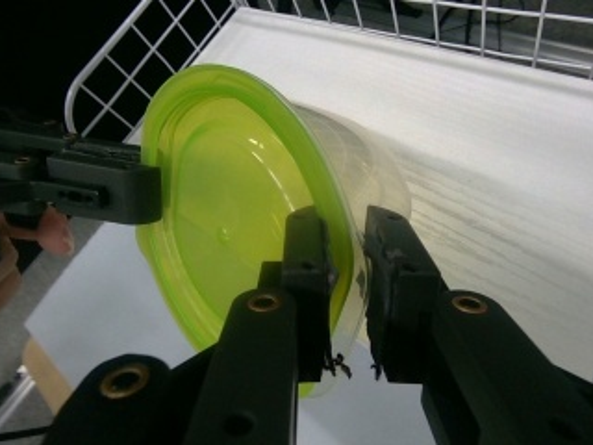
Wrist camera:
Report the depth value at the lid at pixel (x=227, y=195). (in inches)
6.2 in

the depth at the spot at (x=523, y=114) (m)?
0.185 m

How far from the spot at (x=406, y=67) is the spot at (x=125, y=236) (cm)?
43.2 cm

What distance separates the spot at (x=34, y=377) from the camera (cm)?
51.3 cm

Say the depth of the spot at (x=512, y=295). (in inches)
6.4 in

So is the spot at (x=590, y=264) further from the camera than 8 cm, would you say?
yep

